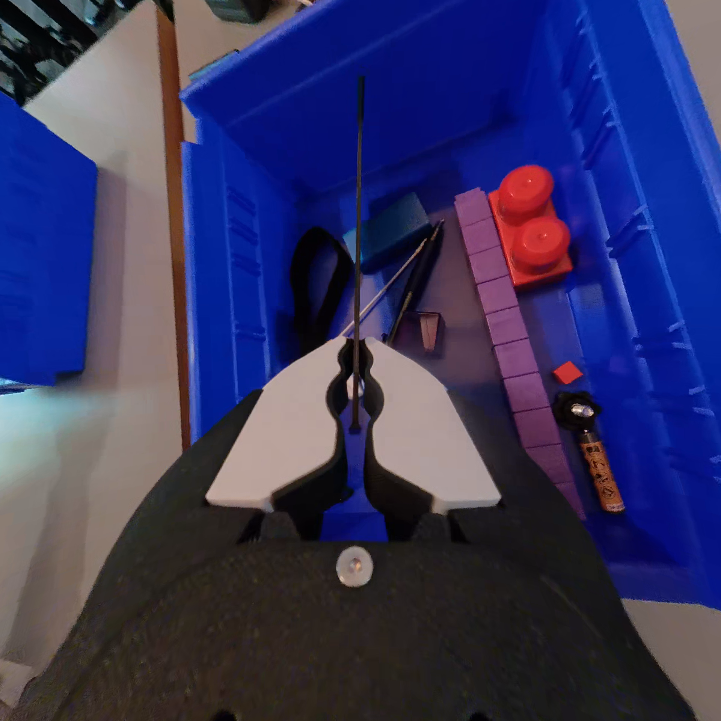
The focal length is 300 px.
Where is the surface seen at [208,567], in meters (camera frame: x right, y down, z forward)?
(-0.025, 0.034, 0.050)

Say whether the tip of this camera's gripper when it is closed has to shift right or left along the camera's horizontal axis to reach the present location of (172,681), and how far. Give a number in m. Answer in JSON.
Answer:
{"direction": "left", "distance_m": 0.023}

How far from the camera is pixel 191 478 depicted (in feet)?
0.22

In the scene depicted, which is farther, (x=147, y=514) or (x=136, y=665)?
(x=147, y=514)

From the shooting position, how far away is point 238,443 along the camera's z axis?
0.252 ft

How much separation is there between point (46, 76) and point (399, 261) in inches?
113.64

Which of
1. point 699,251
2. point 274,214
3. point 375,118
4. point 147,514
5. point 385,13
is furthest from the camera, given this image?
point 274,214

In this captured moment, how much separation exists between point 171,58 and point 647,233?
541mm

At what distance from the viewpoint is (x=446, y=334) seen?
0.691ft

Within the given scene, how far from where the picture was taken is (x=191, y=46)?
0.35 m

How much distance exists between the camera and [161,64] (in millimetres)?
361

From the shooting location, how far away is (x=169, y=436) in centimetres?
28.6

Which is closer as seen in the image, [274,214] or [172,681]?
[172,681]

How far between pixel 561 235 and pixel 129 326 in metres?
0.39

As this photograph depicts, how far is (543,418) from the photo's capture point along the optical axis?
0.17 m

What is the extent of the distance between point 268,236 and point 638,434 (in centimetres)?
25.0

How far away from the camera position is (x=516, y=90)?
195 millimetres

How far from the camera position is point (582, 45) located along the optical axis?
0.13 metres

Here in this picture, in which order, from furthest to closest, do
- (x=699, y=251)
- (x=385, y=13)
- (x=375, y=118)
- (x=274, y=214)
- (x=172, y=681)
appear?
(x=274, y=214), (x=375, y=118), (x=385, y=13), (x=699, y=251), (x=172, y=681)

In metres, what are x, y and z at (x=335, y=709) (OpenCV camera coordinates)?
(-0.003, 0.043, 0.037)

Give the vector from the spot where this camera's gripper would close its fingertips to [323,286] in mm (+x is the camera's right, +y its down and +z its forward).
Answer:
(-29, -51, 103)

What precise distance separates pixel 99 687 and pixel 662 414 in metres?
0.18

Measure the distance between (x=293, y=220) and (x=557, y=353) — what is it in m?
0.23

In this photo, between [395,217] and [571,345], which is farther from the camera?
[395,217]

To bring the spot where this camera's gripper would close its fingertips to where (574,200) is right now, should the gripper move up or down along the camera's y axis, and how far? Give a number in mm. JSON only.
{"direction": "up", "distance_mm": 75}

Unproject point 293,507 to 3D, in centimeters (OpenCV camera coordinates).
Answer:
(-1.5, 3.3, 6.8)

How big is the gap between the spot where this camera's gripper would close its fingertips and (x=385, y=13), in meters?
0.17
